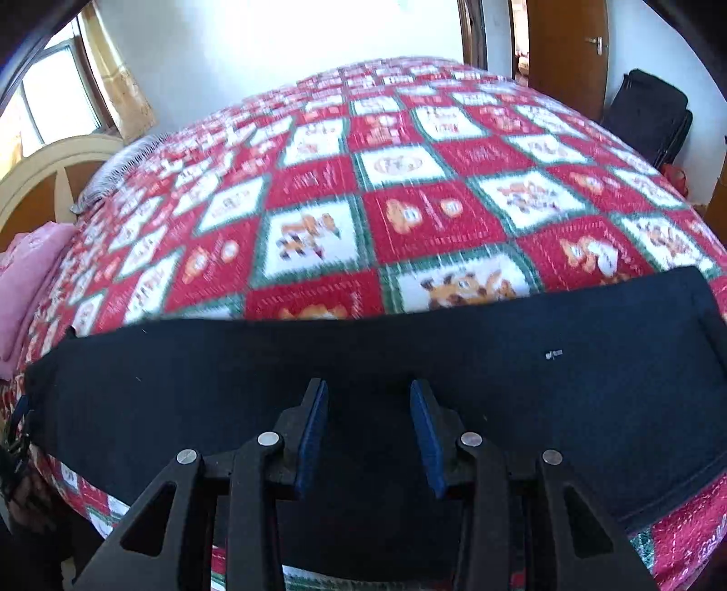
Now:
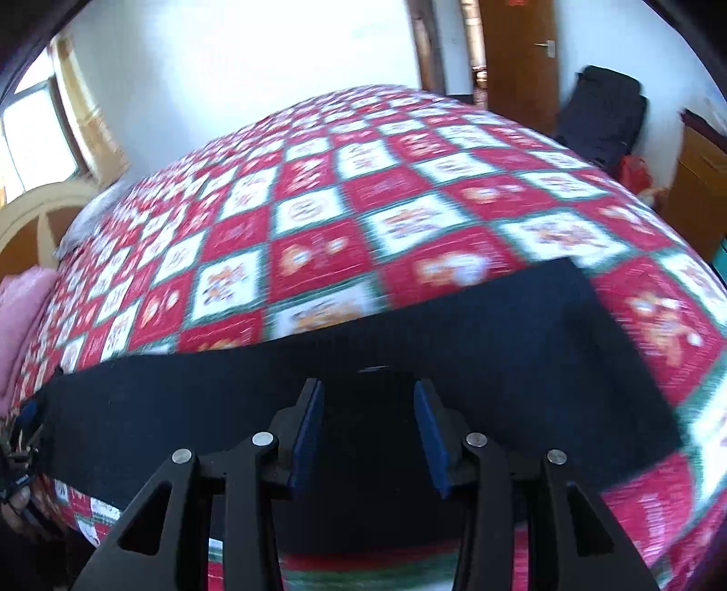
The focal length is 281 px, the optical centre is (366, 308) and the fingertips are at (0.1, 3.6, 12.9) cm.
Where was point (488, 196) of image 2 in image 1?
[594, 185]
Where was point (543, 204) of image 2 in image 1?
[641, 205]
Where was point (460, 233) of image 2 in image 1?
[584, 219]
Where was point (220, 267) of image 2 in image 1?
[296, 216]
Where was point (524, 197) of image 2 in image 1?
[624, 194]
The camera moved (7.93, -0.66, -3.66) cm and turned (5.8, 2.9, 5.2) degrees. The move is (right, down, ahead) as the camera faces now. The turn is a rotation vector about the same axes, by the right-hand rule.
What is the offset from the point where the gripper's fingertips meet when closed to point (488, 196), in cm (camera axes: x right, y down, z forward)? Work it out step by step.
Same point in image 1: (594, 185)
Lens distortion: too large to triangulate
Depth by eye ≈ 24.9 cm
Right of the camera ≈ 12.4 cm
Down from the camera ≈ -11.4 cm
Offset = (right, down, depth) − fingertips = (12.4, -11.4, 24.9) − (0.1, 3.6, 12.9) = (12.3, -15.0, 12.0) cm
If I closed now, would that point be between the fingertips? no
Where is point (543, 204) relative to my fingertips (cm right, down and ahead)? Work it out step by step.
Same point in image 1: (641, 205)
Lens distortion: too large to triangulate
Depth by eye ≈ 21.9 cm
Right of the camera ≈ 17.2 cm
Down from the camera ≈ -10.1 cm
Offset = (right, down, depth) − fingertips = (17.2, -10.1, 21.9) − (0.1, 3.6, 12.9) = (17.1, -13.7, 9.0) cm
If I closed now, would that point be between the fingertips? no
